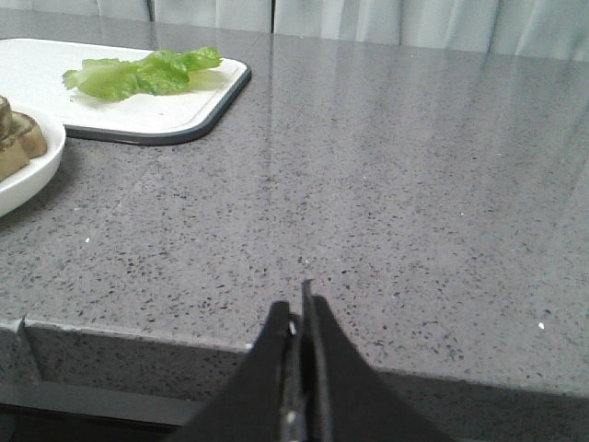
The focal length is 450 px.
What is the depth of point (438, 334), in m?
0.198
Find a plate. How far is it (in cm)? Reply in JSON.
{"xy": [21, 186], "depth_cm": 24.8}
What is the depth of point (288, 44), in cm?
67.0
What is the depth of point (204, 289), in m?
0.212
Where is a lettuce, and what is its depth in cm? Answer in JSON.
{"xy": [160, 74], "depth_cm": 42.6}
